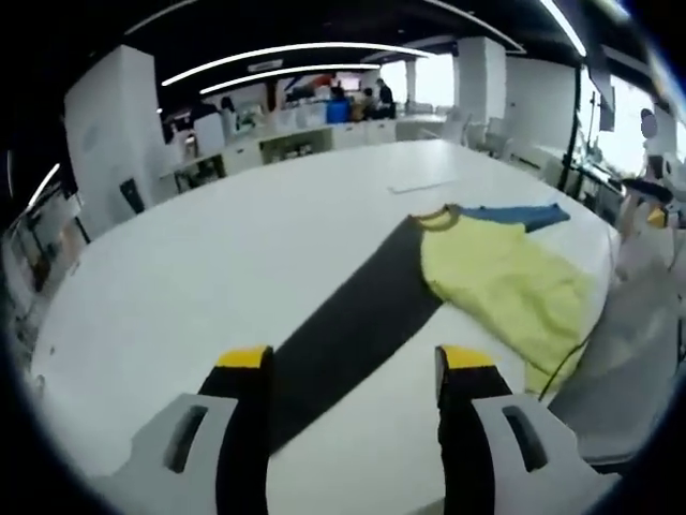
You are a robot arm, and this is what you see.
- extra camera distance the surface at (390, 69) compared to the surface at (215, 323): 5.15 m
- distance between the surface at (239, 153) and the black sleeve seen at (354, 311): 2.24 m
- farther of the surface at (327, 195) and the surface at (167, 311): the surface at (327, 195)
